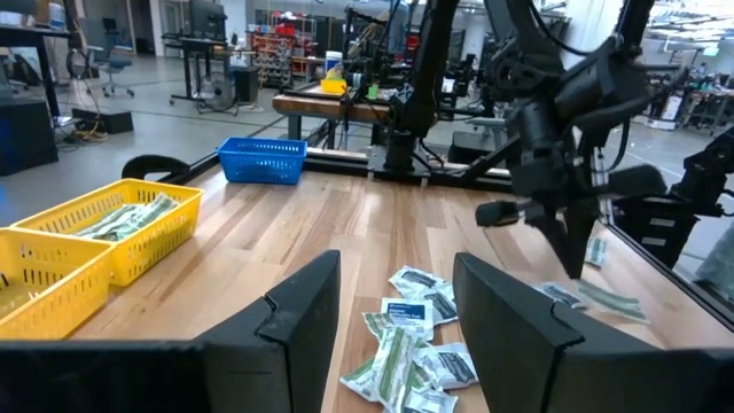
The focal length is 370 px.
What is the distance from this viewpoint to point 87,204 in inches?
16.79

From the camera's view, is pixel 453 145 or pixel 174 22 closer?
pixel 453 145

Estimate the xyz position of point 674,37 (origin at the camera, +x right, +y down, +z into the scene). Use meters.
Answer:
(2.902, -1.649, 3.497)

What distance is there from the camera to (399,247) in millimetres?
506

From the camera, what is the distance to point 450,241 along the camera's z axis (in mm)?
534

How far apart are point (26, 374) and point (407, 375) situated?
0.293 meters

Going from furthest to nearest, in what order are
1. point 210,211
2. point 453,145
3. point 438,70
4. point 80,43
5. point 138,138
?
point 80,43, point 138,138, point 453,145, point 438,70, point 210,211

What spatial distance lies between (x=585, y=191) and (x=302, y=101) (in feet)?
3.245

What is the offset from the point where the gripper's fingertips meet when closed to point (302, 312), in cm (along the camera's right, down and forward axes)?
(-2.2, -0.1, -4.2)

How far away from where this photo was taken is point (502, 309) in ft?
0.252

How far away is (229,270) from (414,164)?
465 millimetres

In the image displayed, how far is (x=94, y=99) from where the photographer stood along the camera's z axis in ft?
11.823

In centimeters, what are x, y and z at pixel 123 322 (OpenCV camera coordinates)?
(-21.9, 9.9, 32.8)

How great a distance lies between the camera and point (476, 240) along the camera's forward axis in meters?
0.546

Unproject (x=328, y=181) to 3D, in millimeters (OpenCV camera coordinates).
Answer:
(-78, -56, 720)

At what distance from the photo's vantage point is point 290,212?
0.575 metres

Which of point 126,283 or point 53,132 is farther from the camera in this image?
point 53,132

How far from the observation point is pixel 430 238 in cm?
53.6

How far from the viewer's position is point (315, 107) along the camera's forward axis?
1201 mm

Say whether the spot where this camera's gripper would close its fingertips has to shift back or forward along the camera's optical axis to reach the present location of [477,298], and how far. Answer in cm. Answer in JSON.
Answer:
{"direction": "back", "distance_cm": 2.1}

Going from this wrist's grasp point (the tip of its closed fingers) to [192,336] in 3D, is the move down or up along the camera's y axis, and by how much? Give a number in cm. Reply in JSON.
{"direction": "down", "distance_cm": 9.0}

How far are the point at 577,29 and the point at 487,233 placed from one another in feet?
11.696

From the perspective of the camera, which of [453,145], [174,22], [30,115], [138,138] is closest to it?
[453,145]

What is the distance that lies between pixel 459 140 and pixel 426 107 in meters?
1.161

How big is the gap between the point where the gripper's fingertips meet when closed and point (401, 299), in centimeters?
29.0

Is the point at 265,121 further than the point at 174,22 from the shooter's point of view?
No

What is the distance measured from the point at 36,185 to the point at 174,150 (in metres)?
0.937
